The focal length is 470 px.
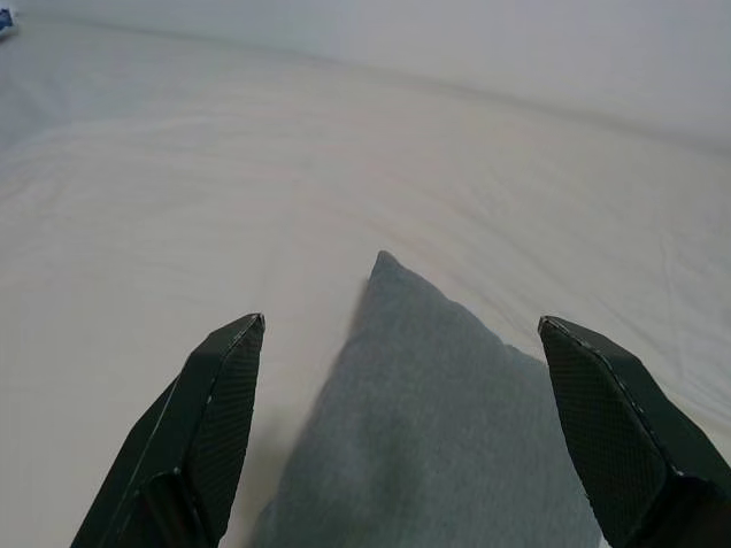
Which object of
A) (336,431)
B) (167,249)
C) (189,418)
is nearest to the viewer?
(189,418)

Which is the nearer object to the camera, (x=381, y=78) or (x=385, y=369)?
(x=385, y=369)

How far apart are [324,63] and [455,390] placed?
0.693 meters

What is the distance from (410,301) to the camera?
365mm

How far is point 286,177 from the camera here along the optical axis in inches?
23.90

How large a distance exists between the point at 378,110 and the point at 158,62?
0.388 metres

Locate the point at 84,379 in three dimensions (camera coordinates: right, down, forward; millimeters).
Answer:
(-241, 90, 400)

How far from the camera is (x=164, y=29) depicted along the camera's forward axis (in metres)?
0.841

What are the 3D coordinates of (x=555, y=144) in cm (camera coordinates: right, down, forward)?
(31.9, -21.8, 78.0)

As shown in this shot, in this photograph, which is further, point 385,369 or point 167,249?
point 167,249

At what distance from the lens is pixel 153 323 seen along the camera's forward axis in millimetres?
441

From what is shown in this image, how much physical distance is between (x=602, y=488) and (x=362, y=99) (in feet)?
2.519

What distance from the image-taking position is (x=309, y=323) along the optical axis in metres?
0.462

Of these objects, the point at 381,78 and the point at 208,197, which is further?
the point at 381,78

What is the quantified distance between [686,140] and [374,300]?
0.799 meters

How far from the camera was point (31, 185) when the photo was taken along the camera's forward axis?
0.552m

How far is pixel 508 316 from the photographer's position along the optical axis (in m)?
0.527

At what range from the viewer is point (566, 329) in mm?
103

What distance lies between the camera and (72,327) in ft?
1.414

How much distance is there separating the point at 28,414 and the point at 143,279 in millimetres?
151

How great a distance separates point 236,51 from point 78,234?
48.5 cm

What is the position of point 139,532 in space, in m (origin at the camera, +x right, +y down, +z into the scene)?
(-0.030, 0.034, 0.063)

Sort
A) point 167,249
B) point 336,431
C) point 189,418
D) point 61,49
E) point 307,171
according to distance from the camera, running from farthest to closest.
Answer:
point 61,49 → point 307,171 → point 167,249 → point 336,431 → point 189,418
